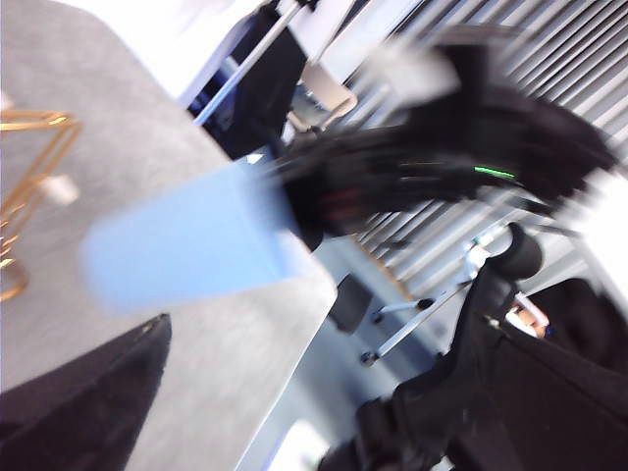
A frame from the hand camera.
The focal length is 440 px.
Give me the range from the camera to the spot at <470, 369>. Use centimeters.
54.3
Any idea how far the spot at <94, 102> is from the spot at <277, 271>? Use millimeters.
652
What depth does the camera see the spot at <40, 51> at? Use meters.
0.703
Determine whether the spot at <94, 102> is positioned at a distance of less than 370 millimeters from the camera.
No
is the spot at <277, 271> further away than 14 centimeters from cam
Yes
